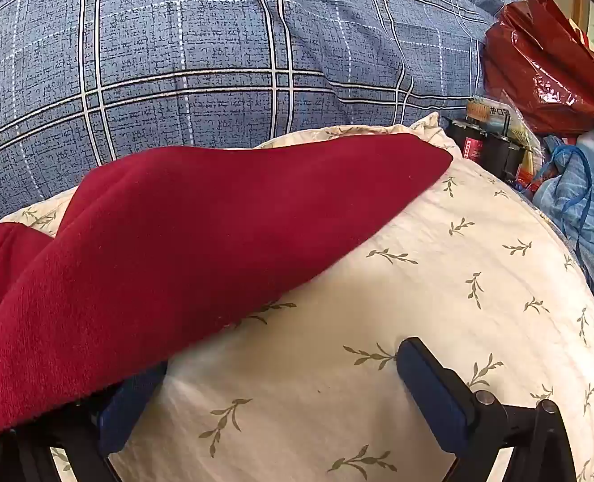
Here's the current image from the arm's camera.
(1) How far away does the point at <148, 65> sit from the point where this was shot?
Solution: 0.159 m.
(2) Say which is more distant from the camera: the point at <348, 58> or the point at <251, 334>.
Solution: The point at <348, 58>.
(3) Which of the point at <91, 175> and the point at <308, 435> is at the front, depth-wise?
Solution: The point at <308, 435>.
(4) Compare the point at <162, 480> with the point at <358, 315>: which one is closer to the camera?
Solution: The point at <162, 480>.
